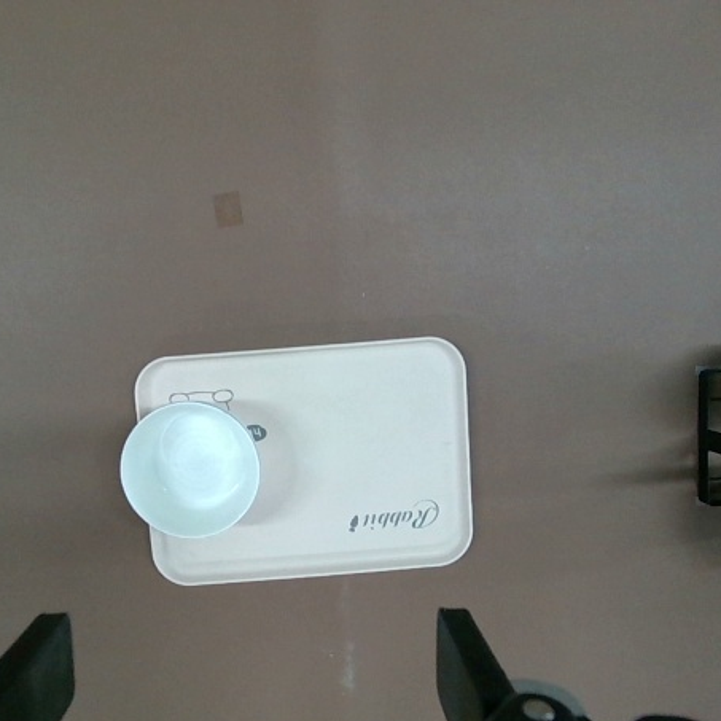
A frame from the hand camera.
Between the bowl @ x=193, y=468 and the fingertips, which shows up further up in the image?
the bowl @ x=193, y=468
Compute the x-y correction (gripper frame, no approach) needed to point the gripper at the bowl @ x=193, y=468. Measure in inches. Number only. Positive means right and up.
[-3.4, -1.8]
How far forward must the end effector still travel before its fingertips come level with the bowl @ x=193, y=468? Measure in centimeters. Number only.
40.2
